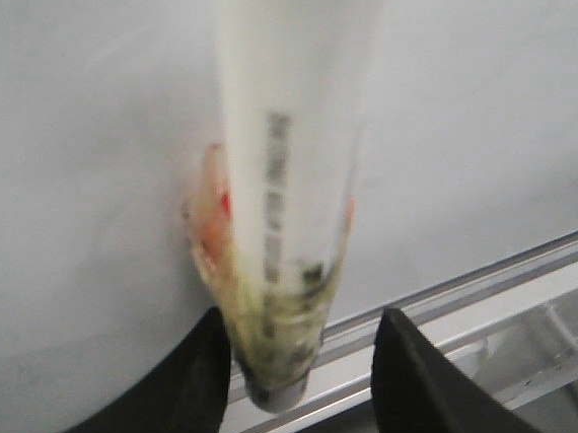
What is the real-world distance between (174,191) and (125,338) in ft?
0.17

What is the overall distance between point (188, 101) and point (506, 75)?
86 mm

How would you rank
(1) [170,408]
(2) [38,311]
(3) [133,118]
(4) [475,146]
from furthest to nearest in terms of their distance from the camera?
(4) [475,146] > (2) [38,311] > (3) [133,118] > (1) [170,408]

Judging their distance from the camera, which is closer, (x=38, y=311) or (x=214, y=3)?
(x=214, y=3)

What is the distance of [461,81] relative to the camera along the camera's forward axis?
0.13m

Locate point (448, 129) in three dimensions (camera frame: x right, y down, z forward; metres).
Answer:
(0.044, -0.024, 0.137)

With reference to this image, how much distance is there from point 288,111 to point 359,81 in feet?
0.08

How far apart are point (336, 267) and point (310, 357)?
26 millimetres

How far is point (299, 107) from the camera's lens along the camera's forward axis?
0.316 feet

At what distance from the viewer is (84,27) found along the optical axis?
0.08 m

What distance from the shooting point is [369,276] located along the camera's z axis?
181 mm

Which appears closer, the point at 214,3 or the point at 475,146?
the point at 214,3

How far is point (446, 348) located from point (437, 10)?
0.16 metres

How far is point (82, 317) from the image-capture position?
0.13 meters

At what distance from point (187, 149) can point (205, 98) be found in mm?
12

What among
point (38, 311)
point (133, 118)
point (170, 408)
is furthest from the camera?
point (38, 311)

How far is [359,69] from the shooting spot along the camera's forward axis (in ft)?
0.36

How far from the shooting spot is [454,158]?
0.15 metres

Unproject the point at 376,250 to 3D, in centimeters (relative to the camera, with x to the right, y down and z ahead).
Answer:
(3.0, 1.2, 16.9)

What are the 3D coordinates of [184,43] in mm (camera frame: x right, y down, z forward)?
(-19, -31, 89)

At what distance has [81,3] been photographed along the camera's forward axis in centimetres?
7.8

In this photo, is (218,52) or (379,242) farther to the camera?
(379,242)

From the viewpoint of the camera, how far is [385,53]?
109 millimetres
